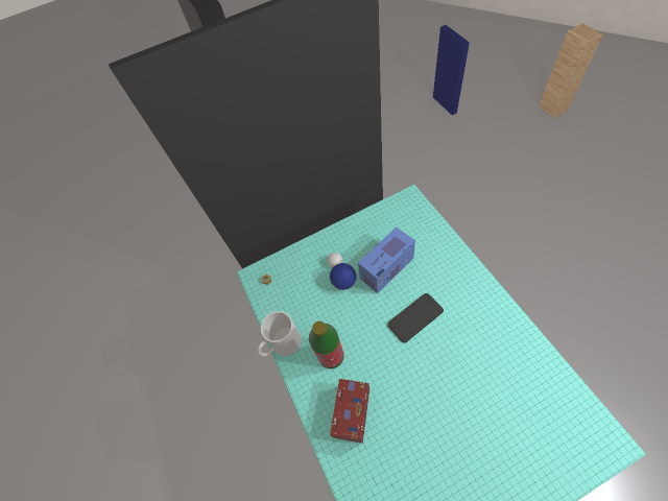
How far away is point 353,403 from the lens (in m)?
0.899

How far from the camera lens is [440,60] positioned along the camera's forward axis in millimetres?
2230

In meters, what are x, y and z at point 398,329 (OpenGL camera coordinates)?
(0.167, -0.205, -1.036)

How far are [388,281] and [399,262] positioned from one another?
0.066 metres

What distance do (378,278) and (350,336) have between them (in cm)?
17.2

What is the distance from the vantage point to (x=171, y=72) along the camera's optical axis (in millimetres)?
899

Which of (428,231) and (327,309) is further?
(428,231)

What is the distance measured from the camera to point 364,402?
89.7 cm

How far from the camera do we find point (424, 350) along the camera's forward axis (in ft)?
3.309

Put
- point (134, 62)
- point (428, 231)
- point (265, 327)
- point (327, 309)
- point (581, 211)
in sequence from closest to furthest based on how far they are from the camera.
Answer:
1. point (134, 62)
2. point (265, 327)
3. point (327, 309)
4. point (428, 231)
5. point (581, 211)

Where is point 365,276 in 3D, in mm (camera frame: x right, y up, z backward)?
(86, -69, -1076)

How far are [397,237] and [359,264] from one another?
0.129m

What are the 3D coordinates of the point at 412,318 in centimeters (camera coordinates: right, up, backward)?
(20.7, -18.0, -104.6)

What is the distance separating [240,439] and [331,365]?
0.846 m

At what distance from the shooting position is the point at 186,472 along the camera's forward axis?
1.552 meters

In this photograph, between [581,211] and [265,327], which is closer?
[265,327]

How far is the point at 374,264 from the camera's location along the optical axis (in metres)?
1.043

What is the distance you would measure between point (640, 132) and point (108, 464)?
3.018m

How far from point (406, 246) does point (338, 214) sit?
59.6cm

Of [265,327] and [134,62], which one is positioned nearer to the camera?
[134,62]

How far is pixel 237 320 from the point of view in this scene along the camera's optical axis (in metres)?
1.858

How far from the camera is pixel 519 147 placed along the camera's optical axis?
2194mm

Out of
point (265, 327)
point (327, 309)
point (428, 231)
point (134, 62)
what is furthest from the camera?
point (428, 231)
